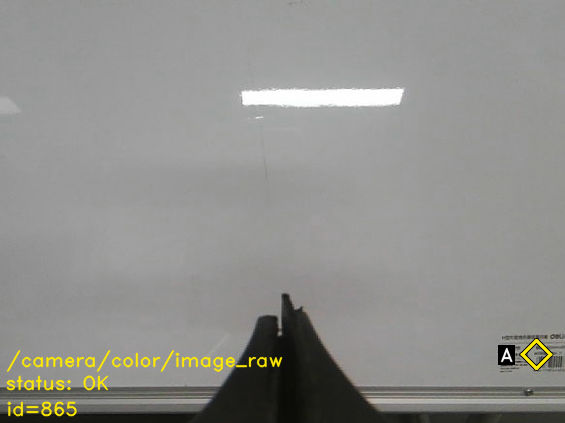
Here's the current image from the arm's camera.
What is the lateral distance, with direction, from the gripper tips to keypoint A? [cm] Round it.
right by 17 cm
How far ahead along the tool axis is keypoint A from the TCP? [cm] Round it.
17 cm
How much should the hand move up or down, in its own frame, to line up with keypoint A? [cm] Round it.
down by 12 cm
